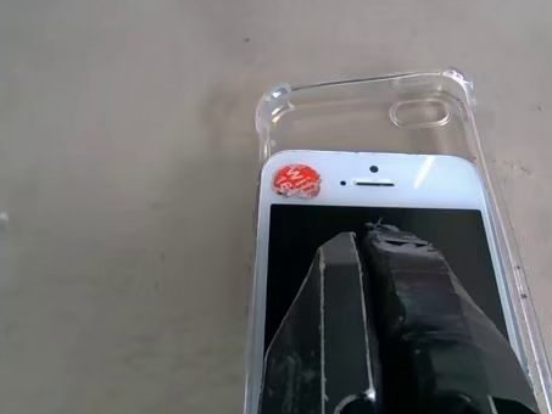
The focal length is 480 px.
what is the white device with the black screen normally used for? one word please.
calling
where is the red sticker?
it's on the top left corner of the front of the white phone.
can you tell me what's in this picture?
a black gripper is over a white phone with a red sticker, which lies with a clear case on a plain greyish surface.
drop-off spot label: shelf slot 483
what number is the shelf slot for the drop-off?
the drop-off is shelf slot 483.
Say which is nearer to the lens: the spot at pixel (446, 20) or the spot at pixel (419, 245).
the spot at pixel (419, 245)
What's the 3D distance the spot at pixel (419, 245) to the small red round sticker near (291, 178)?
4.9 centimetres
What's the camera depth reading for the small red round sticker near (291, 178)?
12.3 centimetres
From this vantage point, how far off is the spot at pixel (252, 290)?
11.3 centimetres
